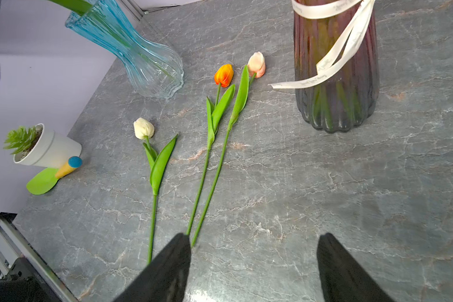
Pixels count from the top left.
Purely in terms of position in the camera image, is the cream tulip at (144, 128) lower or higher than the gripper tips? higher
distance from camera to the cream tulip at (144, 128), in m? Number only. 0.397
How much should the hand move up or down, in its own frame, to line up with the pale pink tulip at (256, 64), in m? up 0.035
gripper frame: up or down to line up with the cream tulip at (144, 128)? down
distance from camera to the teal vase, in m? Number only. 0.356
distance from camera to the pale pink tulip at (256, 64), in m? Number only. 0.356
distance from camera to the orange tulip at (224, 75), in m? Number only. 0.379
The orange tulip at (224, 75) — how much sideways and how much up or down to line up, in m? left 0.055, up 0.013
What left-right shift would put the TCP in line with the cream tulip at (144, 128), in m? left 0.221
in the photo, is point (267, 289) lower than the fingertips yes
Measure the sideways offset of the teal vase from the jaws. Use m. left 0.228
